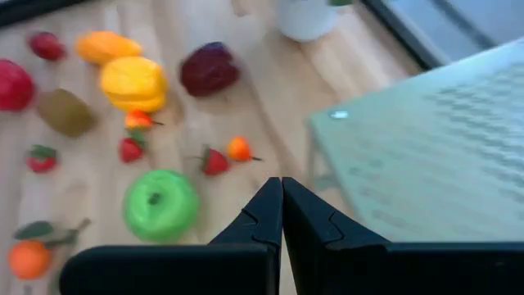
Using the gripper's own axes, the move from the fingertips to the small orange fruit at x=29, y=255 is 26 cm left, 16 cm down and 13 cm forward.
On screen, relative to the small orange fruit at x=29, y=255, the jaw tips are higher.
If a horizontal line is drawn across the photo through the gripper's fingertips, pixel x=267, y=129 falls above it.
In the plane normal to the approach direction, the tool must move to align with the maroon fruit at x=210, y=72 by 8 cm left and 2 cm up.
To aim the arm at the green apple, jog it 11 cm left and 9 cm down.
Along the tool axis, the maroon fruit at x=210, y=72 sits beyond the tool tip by 27 cm.
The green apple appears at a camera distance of 27 cm.
